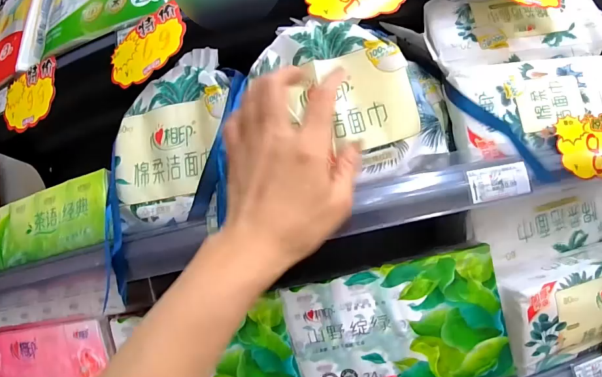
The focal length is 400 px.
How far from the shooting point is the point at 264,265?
0.758 ft

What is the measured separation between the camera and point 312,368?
1.229 ft

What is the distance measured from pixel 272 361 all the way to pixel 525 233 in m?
0.31

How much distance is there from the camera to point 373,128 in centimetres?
33.9

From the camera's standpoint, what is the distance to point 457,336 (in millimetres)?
346

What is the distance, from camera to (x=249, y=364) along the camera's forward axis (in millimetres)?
378

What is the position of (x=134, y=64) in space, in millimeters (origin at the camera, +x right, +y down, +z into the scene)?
(-179, -124, 377)

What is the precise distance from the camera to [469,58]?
37.8 cm

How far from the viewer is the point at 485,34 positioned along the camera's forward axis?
37.6 cm

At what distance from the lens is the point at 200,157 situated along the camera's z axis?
1.209 feet

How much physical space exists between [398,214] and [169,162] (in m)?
0.22

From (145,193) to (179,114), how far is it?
0.08 metres

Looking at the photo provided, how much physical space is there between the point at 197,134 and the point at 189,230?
0.09 m

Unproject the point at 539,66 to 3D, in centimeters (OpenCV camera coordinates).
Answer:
(23.8, -13.3, 35.0)

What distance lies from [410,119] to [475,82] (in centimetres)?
9.6

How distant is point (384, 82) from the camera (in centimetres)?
33.4

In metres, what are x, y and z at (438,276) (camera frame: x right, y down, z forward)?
(0.127, 0.083, 0.355)
